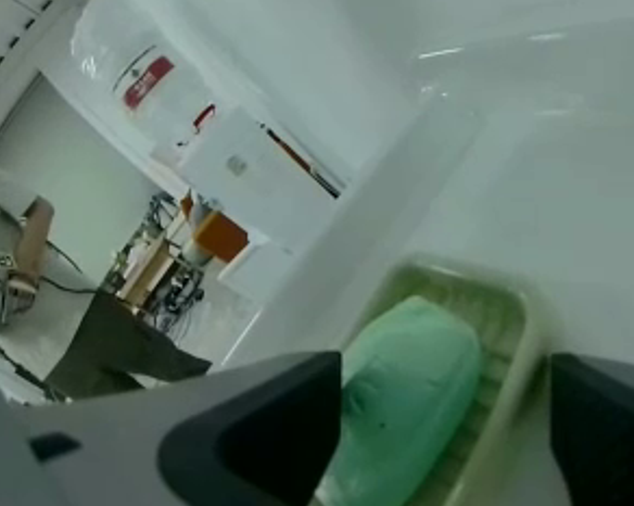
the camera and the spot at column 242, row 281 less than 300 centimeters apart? Yes
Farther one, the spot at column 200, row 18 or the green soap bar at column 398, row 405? The spot at column 200, row 18
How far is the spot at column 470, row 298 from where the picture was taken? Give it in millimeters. 119 millimeters
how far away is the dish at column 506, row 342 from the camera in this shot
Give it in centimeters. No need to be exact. 10 centimeters
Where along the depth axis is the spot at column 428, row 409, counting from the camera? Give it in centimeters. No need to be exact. 10 centimeters
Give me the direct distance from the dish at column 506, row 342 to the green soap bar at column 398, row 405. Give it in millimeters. 43 millimeters
